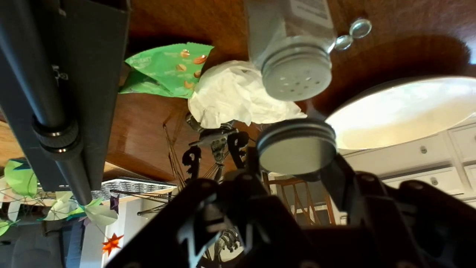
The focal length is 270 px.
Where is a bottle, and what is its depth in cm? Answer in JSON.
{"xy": [291, 38], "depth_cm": 14.3}
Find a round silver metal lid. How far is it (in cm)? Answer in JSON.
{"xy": [296, 142], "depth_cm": 13.7}
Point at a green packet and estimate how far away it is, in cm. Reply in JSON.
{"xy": [166, 73], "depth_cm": 27.4}
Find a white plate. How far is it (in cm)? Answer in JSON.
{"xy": [409, 108], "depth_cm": 40.8}
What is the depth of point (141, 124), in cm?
42.2
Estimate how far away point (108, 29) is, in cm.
16.4
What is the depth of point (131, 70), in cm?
27.7
